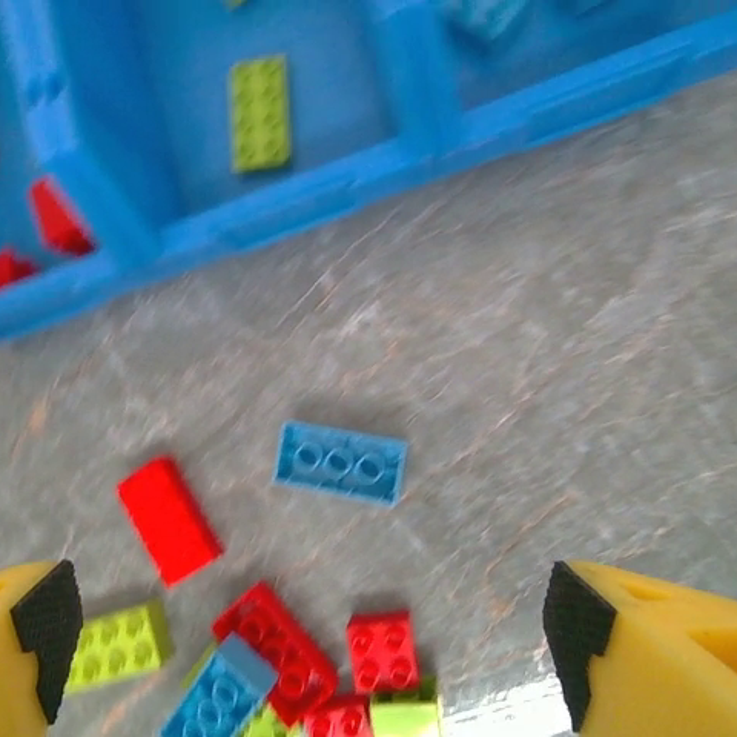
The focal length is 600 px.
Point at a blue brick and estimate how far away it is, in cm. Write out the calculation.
Pixel: (324, 459)
Edges: (278, 452), (402, 474)
Apparent span = sqrt((402 - 278)^2 + (474 - 452)^2) = 126 px
Actual span ≈ 6.4 cm
Depth = focal length * actual span / apparent span = 600 * 6.4 / 126 = 30.5 cm
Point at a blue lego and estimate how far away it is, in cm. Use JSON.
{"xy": [232, 684], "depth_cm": 28.3}
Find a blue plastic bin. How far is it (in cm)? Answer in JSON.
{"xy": [106, 92], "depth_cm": 29.6}
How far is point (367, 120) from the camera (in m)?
0.338
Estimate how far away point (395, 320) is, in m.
0.326
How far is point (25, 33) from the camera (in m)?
0.262
